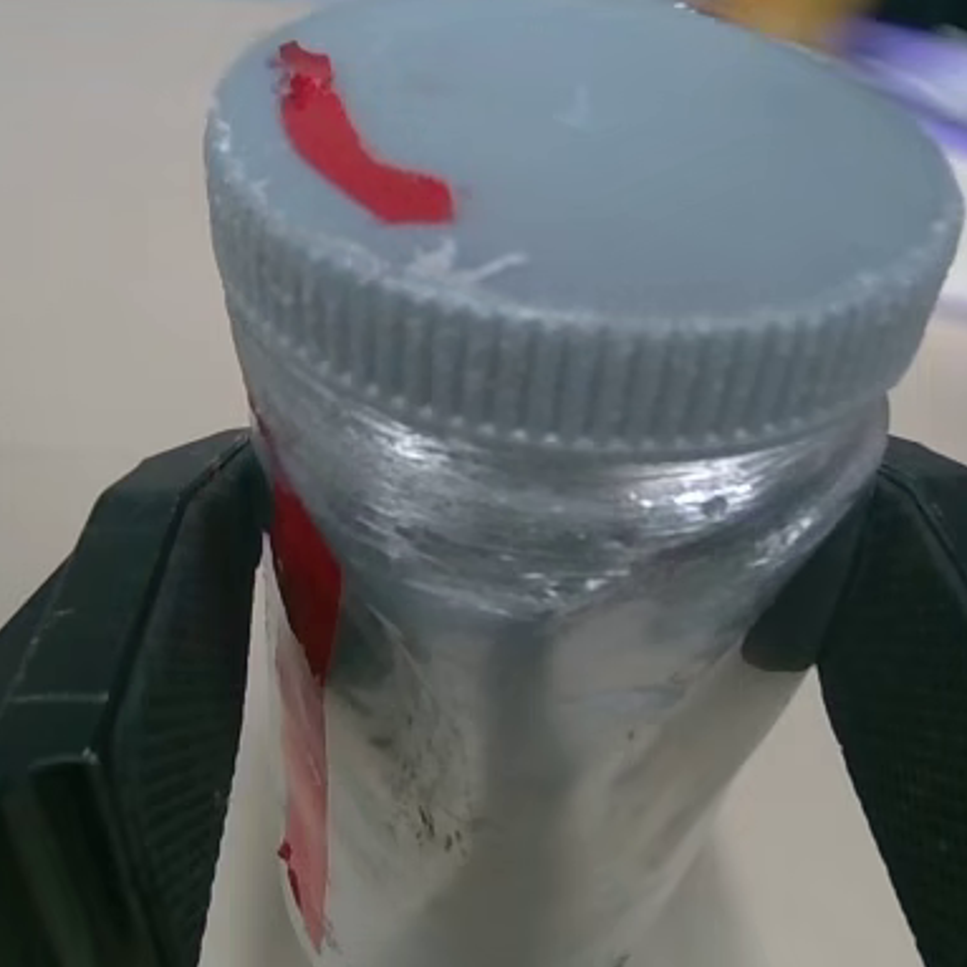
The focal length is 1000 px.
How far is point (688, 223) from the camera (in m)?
0.065
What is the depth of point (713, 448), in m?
0.061
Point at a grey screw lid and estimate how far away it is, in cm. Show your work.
Position in the image: (693, 251)
Edge pixels: (210, 197), (956, 240)
Size in the image = sqrt((956 - 210)^2 + (240 - 197)^2) = 747 px
True size: about 5.0 cm
Distance = focal length * true size / size in the image = 1000 * 5.0 / 747 = 6.7 cm
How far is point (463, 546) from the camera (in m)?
0.065
